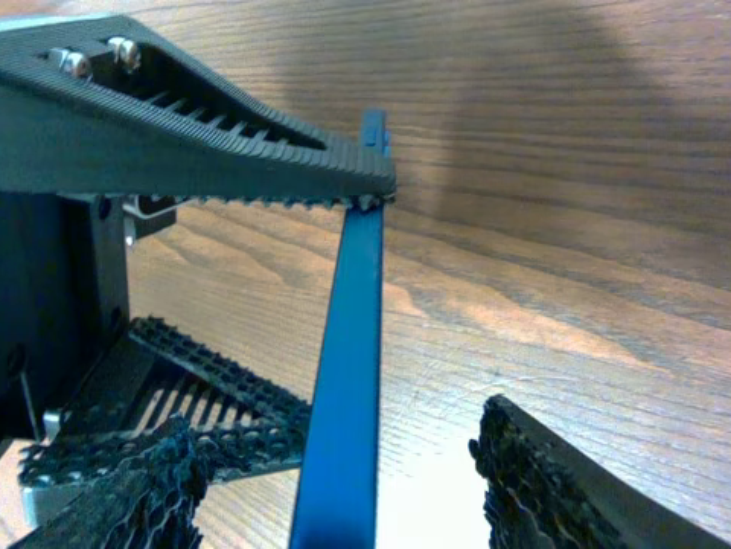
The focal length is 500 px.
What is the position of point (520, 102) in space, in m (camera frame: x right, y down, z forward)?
(0.072, -0.080, 0.238)

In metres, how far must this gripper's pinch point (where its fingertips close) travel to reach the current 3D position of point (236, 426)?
0.049

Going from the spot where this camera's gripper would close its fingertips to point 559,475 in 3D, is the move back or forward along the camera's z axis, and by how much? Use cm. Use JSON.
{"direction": "back", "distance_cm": 2.3}

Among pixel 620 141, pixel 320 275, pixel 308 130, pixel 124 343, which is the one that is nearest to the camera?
pixel 308 130

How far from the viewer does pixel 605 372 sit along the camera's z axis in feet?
0.667

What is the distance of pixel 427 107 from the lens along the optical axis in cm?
26.1

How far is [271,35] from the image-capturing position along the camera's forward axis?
0.326m

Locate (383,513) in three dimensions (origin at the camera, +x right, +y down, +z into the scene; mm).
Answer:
(8, 113, 234)

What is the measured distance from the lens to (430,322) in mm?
240

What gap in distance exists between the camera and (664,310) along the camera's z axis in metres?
0.198

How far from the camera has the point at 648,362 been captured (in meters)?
0.197

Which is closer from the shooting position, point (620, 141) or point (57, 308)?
point (57, 308)

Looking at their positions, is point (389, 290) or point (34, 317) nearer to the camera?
point (34, 317)

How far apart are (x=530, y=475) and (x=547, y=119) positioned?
7.67 inches

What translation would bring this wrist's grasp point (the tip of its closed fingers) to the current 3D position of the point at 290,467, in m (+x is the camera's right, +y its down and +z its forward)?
(-0.011, 0.018, 0.037)

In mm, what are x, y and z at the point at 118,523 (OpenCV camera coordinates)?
(-31, 31, 59)

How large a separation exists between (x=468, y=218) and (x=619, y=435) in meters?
0.109

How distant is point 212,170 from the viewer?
0.273ft

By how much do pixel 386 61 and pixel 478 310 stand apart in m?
0.149

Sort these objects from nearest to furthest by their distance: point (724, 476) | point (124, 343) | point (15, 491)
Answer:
point (124, 343) → point (724, 476) → point (15, 491)

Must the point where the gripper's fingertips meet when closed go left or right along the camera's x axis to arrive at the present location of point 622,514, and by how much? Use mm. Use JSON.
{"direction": "right", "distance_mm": 40}

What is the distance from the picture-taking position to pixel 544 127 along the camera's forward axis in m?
0.231

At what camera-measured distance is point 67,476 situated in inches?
4.36

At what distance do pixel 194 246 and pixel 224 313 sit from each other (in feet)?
0.186

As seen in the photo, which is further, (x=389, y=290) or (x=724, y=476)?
(x=389, y=290)

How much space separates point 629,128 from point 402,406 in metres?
0.156

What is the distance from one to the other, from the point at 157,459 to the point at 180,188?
1.76 inches
